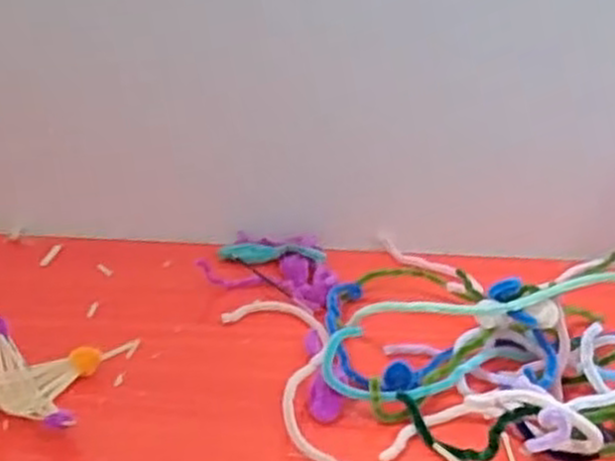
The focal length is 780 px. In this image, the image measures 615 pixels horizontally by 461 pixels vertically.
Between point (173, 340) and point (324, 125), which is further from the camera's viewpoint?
point (324, 125)

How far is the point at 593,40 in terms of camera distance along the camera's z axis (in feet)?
2.121

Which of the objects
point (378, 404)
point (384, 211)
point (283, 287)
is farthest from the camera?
point (384, 211)

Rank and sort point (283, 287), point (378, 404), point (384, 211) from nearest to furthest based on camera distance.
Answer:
point (378, 404) < point (283, 287) < point (384, 211)

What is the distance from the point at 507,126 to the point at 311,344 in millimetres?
265

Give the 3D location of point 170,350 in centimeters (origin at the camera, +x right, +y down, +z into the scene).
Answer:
(-10.2, 8.9, 57.4)

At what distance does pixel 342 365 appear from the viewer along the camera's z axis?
55.8 centimetres

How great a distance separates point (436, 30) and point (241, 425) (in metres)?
0.377

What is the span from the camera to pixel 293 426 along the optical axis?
49.3 centimetres

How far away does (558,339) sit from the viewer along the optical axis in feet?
1.872

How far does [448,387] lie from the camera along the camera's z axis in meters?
0.540

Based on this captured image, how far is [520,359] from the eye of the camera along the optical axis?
1.914 feet

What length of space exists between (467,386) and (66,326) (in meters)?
0.300

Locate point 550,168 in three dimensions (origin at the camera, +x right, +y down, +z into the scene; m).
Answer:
(0.210, -0.054, 0.690)

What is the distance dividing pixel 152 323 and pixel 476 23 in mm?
366

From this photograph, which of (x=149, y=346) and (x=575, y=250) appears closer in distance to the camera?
(x=149, y=346)

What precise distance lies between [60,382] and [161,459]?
94 mm

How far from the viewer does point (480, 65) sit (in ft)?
2.215

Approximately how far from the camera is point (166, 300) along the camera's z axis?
0.622 m

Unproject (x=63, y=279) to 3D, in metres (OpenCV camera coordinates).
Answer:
(-0.203, 0.040, 0.643)

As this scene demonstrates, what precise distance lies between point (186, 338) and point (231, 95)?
24.1 cm

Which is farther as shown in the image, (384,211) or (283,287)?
(384,211)

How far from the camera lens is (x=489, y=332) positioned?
56.0 cm
